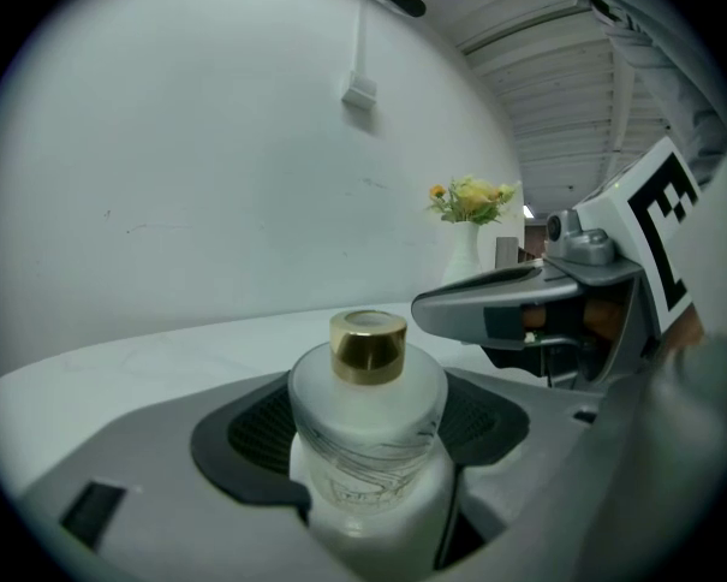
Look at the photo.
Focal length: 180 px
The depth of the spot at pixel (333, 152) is 345 millimetres.
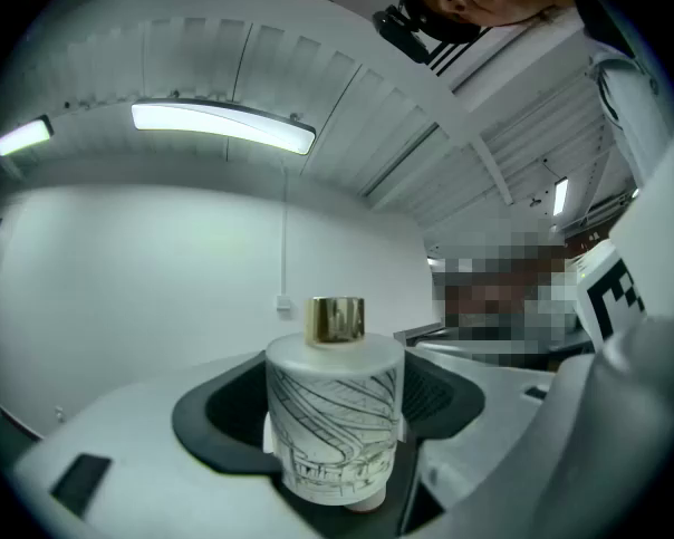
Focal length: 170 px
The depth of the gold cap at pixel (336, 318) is 71 millimetres.
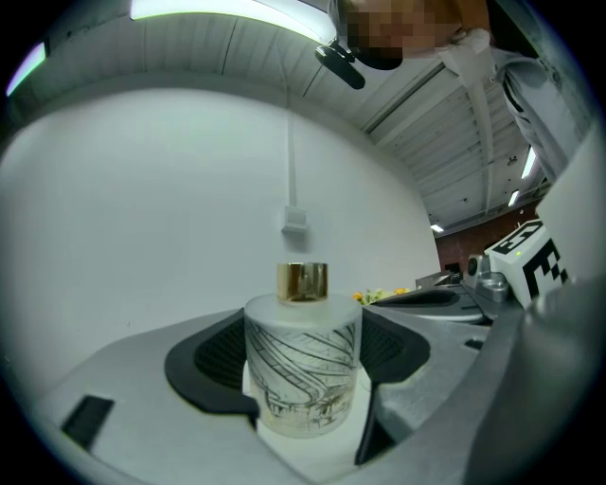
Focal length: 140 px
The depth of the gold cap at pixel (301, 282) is 72 millimetres.
